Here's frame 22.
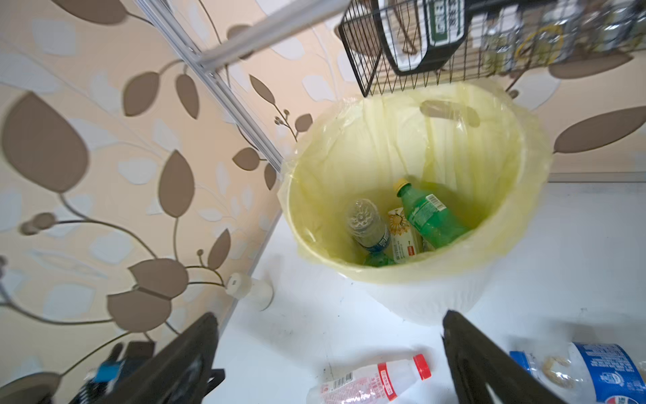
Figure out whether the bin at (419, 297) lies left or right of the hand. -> Right.
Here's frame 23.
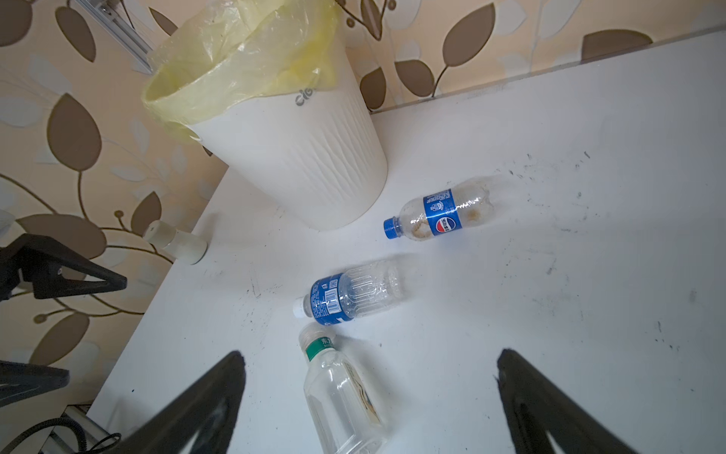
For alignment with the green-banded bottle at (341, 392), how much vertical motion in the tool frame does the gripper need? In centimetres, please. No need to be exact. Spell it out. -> Down by twenty centimetres.
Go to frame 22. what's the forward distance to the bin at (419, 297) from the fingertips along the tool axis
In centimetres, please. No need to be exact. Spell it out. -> Eleven centimetres.
